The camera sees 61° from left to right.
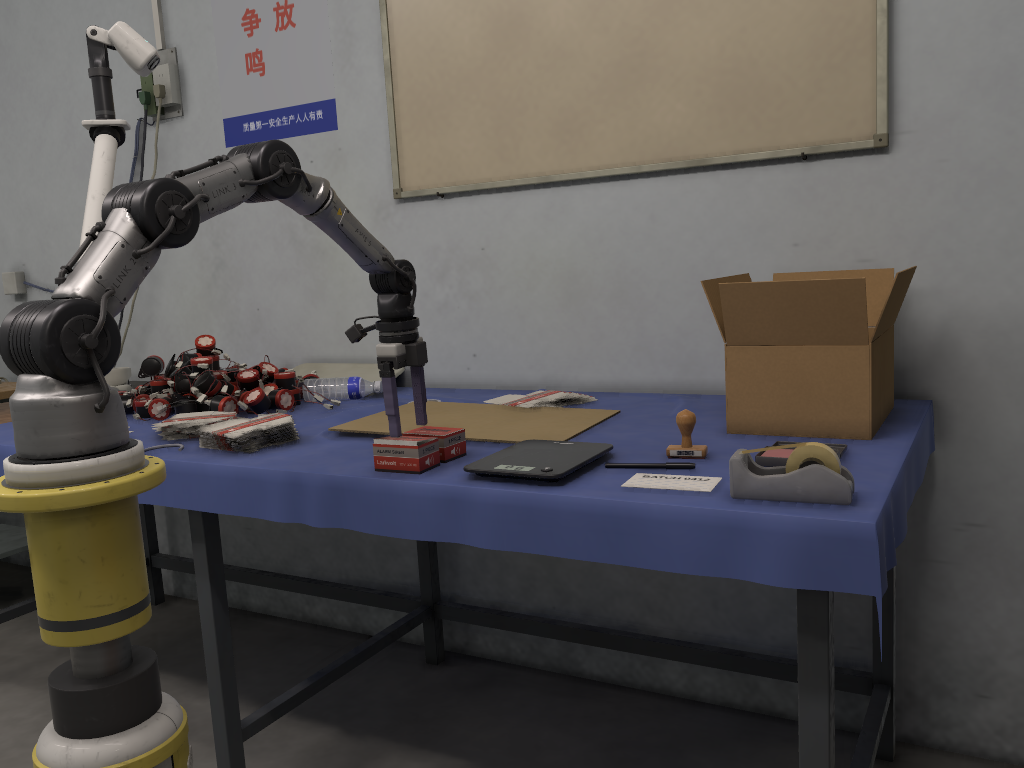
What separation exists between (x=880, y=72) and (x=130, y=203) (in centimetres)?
141.1

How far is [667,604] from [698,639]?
107 mm

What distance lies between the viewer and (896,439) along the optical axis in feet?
4.710

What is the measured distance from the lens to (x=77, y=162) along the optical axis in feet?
9.616

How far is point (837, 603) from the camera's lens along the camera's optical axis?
75.39 inches

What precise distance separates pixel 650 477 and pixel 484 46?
1.297m

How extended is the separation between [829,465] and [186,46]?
2313 millimetres

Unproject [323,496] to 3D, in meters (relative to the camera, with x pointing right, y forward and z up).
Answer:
(-0.309, 1.436, -0.184)

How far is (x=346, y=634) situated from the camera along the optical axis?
2621 mm

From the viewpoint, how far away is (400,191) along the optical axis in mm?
2292

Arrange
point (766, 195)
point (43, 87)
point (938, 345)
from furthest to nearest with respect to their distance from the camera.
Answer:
point (43, 87)
point (766, 195)
point (938, 345)

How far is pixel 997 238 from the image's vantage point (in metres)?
1.663

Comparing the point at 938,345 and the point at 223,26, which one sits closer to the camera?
the point at 938,345

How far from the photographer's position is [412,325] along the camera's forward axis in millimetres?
1381

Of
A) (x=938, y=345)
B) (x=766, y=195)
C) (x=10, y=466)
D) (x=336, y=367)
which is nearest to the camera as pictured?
(x=10, y=466)

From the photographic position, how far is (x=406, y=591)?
8.238 ft

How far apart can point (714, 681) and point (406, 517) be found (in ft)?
3.598

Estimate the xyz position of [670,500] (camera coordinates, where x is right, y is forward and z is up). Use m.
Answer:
(0.210, 1.163, -0.154)

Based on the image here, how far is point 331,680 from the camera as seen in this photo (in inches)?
79.20

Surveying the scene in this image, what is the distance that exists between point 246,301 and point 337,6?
885mm

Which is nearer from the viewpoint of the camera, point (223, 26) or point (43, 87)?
point (223, 26)

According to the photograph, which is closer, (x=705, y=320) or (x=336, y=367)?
(x=705, y=320)

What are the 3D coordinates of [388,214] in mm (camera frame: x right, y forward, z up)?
(-330, 2343, 453)
